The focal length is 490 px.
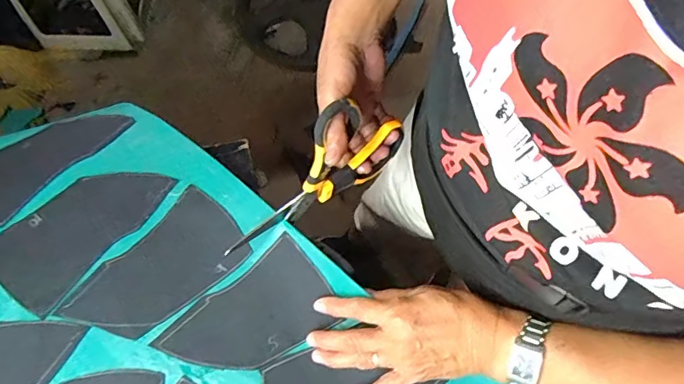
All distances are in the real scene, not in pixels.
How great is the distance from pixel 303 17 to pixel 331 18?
110.9 centimetres

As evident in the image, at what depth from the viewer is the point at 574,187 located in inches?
8.64

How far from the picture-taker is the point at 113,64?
1.512 m

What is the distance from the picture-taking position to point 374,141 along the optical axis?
475mm

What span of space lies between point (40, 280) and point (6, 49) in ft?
4.290

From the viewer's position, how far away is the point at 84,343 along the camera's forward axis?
0.449m

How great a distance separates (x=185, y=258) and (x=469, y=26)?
1.174 feet

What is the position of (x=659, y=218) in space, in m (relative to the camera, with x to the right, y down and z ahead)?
(0.125, 0.011, 0.193)

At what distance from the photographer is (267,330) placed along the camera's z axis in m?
0.451

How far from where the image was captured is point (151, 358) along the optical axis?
44.3cm

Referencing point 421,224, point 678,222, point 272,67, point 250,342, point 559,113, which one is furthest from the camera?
point 272,67

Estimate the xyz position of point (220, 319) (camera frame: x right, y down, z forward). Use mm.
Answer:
(-113, 119, 457)

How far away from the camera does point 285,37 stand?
1454mm

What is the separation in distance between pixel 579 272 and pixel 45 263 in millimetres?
472

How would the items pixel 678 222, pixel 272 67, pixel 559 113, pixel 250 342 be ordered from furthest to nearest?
pixel 272 67
pixel 250 342
pixel 559 113
pixel 678 222

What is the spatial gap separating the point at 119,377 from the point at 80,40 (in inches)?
54.62

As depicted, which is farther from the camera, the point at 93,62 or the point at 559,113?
the point at 93,62

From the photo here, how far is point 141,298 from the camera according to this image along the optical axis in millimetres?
468

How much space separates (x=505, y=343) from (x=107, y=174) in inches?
16.59

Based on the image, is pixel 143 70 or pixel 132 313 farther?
pixel 143 70

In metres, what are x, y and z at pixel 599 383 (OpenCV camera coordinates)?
(0.175, 0.130, 0.331)

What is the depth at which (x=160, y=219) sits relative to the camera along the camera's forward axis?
1.631 feet

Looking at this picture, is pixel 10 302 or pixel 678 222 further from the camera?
pixel 10 302
